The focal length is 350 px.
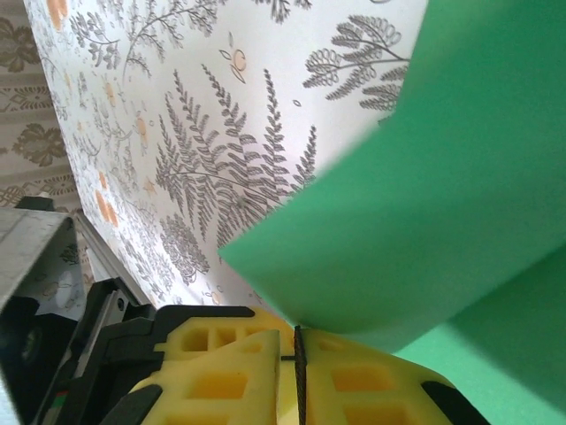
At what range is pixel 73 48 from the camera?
0.298 metres

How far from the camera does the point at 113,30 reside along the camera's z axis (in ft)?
0.707

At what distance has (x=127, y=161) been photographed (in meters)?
0.274

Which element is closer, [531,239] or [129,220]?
[531,239]

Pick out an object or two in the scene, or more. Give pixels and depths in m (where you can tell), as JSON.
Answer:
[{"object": "table", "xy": [222, 133], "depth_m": 0.153}, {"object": "paper", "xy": [442, 196]}]

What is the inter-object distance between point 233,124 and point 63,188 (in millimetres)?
568

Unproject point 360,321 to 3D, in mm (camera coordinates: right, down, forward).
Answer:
(19, 27, 86)

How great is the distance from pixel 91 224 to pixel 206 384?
0.553 meters

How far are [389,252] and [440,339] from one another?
4.2 cm

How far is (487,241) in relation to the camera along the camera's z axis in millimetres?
75

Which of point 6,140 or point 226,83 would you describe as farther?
point 6,140

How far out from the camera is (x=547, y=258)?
0.236 ft

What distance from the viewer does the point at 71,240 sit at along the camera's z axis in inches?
4.30

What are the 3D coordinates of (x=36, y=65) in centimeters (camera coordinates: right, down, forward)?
(-36.6, -21.5, 50.2)

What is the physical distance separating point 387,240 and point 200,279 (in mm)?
174

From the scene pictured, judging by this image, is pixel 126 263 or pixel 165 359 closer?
pixel 165 359

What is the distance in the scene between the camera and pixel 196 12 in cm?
14.0

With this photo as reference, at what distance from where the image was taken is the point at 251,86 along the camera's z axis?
0.418 ft
